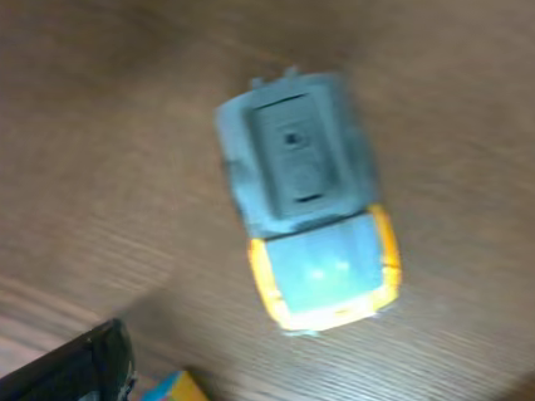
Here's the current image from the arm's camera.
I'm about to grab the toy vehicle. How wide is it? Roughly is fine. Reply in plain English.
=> Maybe 5 centimetres.
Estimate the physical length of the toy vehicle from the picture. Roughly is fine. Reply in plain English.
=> About 9 centimetres.
